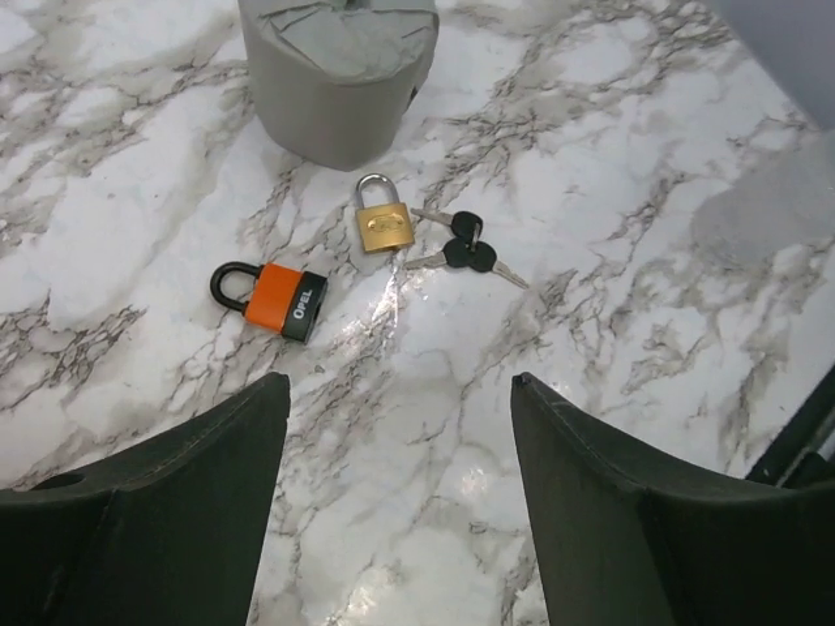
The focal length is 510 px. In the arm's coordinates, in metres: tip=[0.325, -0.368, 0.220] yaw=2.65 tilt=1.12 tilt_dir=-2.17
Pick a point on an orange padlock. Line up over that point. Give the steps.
Orange padlock: pixel (285, 303)
Where the gripper would land: (349, 416)
Error right in the image ≈ -0.044 m
Error up in the image ≈ 0.069 m
Image right, in the arm's axes = (cos(yaw), sin(yaw)) = (cos(2.65), sin(2.65)) = (-0.882, 0.472)
Image up, in the arm's axes = (-sin(yaw), cos(yaw)) = (-0.472, -0.882)
Move = error right · image right + error up · image up = -0.044 · (-0.882, 0.472) + 0.069 · (-0.472, -0.882) = (0.006, -0.082) m
Goal = tip + move = (0.325, -0.368) + (0.006, -0.082) = (0.331, -0.450) m
Distance to move = √(0.006² + (-0.082)²) = 0.082 m
Lined up already (within 0.02 m)? 0.082 ≥ 0.02, so no
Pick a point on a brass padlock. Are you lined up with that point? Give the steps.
Brass padlock: pixel (384, 222)
Where the gripper would land: (349, 416)
Error right in the image ≈ 0.020 m
Error up in the image ≈ 0.133 m
Image right, in the arm's axes = (cos(yaw), sin(yaw)) = (cos(2.65), sin(2.65)) = (-0.882, 0.472)
Image up, in the arm's axes = (-sin(yaw), cos(yaw)) = (-0.472, -0.882)
Move = error right · image right + error up · image up = 0.020 · (-0.882, 0.472) + 0.133 · (-0.472, -0.882) = (-0.080, -0.108) m
Goal = tip + move = (0.325, -0.368) + (-0.080, -0.108) = (0.245, -0.476) m
Distance to move = √((-0.080)² + (-0.108)²) = 0.134 m
Lined up (within 0.02 m)? 0.134 ≥ 0.02, so no
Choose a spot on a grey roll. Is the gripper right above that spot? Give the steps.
Grey roll: pixel (337, 65)
Where the gripper would land: (349, 416)
Error right in the image ≈ -0.020 m
Error up in the image ≈ 0.173 m
Image right, in the arm's axes = (cos(yaw), sin(yaw)) = (cos(2.65), sin(2.65)) = (-0.882, 0.472)
Image up, in the arm's axes = (-sin(yaw), cos(yaw)) = (-0.472, -0.882)
Move = error right · image right + error up · image up = -0.020 · (-0.882, 0.472) + 0.173 · (-0.472, -0.882) = (-0.064, -0.162) m
Goal = tip + move = (0.325, -0.368) + (-0.064, -0.162) = (0.261, -0.530) m
Distance to move = √((-0.064)² + (-0.162)²) = 0.174 m
Lined up (within 0.02 m)? 0.174 ≥ 0.02, so no
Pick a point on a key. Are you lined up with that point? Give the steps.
Key: pixel (485, 261)
Where the gripper would land: (349, 416)
Error right in the image ≈ 0.096 m
Error up in the image ≈ 0.111 m
Image right, in the arm's axes = (cos(yaw), sin(yaw)) = (cos(2.65), sin(2.65)) = (-0.882, 0.472)
Image up, in the arm's axes = (-sin(yaw), cos(yaw)) = (-0.472, -0.882)
Move = error right · image right + error up · image up = 0.096 · (-0.882, 0.472) + 0.111 · (-0.472, -0.882) = (-0.137, -0.053) m
Goal = tip + move = (0.325, -0.368) + (-0.137, -0.053) = (0.188, -0.421) m
Distance to move = √((-0.137)² + (-0.053)²) = 0.147 m
Lined up (within 0.02 m)? 0.147 ≥ 0.02, so no
